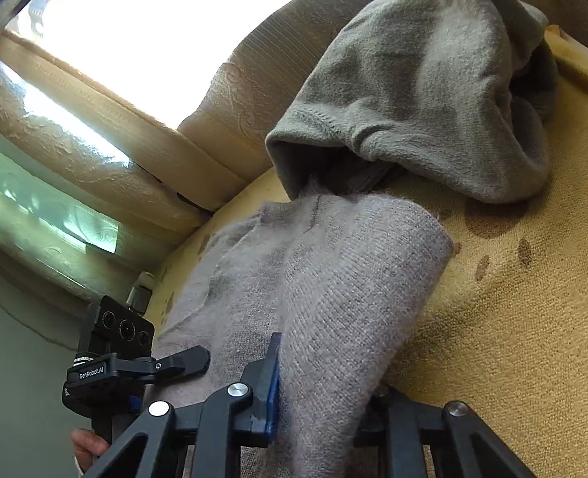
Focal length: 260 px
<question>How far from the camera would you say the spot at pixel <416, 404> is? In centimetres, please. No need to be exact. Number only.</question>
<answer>7</answer>
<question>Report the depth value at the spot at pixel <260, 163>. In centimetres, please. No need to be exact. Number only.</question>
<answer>39</answer>
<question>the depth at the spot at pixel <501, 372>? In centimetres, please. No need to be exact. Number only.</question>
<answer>7</answer>
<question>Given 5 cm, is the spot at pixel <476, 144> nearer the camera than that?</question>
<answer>No.</answer>
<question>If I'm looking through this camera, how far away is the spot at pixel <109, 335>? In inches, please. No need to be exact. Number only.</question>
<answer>8</answer>
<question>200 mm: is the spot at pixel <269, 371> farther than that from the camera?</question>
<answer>No.</answer>
